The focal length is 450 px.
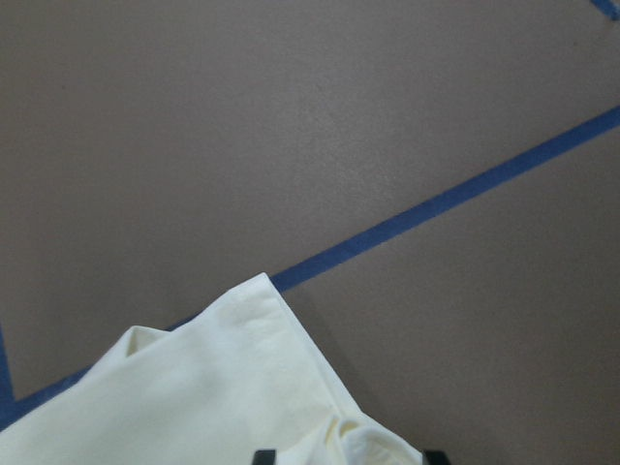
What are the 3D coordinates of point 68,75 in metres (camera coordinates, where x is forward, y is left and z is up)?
(0.297, 0.161, 0.104)

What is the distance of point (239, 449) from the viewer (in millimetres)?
184

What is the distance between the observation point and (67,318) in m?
0.226

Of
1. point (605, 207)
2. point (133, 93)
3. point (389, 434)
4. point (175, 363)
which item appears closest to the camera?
point (389, 434)

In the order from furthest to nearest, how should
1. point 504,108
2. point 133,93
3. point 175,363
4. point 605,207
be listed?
point 133,93, point 504,108, point 605,207, point 175,363

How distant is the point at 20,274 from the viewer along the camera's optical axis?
9.40 inches

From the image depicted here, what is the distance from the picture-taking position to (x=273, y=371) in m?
0.191

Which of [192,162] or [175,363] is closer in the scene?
[175,363]

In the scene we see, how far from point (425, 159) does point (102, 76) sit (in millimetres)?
215

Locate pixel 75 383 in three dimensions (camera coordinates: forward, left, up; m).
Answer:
(0.212, 0.112, -0.072)

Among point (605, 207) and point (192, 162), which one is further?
point (192, 162)

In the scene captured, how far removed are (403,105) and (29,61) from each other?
25.5cm

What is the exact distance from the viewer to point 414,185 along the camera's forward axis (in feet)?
0.779

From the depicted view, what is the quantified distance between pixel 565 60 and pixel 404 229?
0.479 ft

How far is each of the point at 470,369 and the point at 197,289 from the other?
13.4 cm

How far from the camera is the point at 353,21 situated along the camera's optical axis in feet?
0.954

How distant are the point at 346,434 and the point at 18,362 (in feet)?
0.536

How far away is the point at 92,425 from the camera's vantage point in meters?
0.195

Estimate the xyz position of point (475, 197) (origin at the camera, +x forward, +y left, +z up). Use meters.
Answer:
(0.231, -0.085, 0.018)

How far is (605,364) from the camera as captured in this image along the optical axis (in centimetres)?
19.4

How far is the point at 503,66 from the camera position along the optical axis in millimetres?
265

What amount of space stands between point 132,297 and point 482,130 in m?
0.207

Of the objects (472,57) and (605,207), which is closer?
(605,207)
